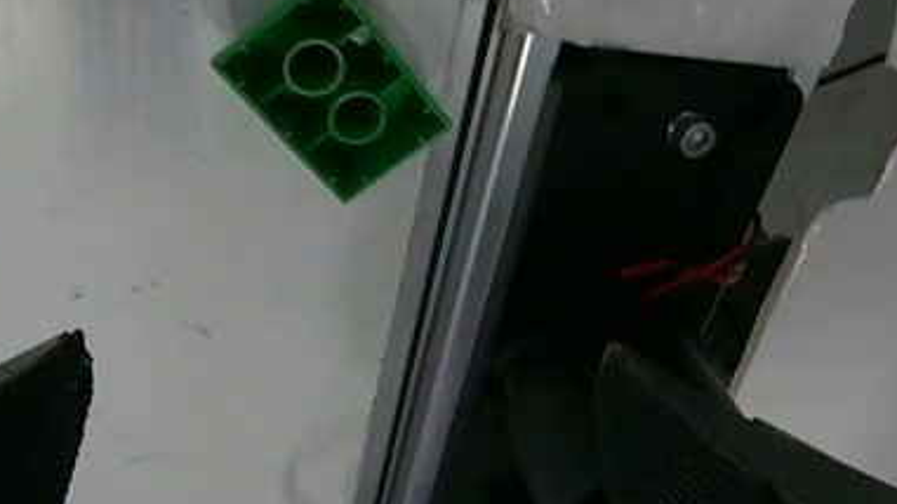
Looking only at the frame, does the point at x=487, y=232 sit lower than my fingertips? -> no
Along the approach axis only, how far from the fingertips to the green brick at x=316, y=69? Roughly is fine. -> 7 centimeters
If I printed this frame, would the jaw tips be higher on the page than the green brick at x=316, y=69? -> no
